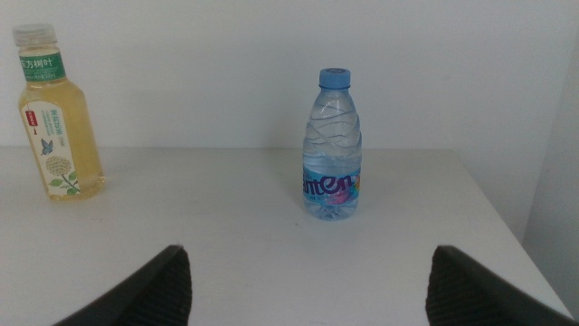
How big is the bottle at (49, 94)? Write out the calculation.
Actual size: about 20.6 cm
Opposite edges: (32, 24), (75, 199)
Apparent size = sqrt((75 - 32)^2 + (199 - 24)^2) = 180 px
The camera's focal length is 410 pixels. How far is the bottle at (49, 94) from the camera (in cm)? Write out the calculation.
Depth = focal length * actual size / apparent size = 410 * 20.6 / 180 = 46.9 cm
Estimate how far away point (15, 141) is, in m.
0.674
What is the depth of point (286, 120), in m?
0.632
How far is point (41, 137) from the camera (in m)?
0.470
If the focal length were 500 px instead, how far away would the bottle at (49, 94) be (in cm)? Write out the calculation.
Depth = focal length * actual size / apparent size = 500 * 20.6 / 180 = 57.2 cm
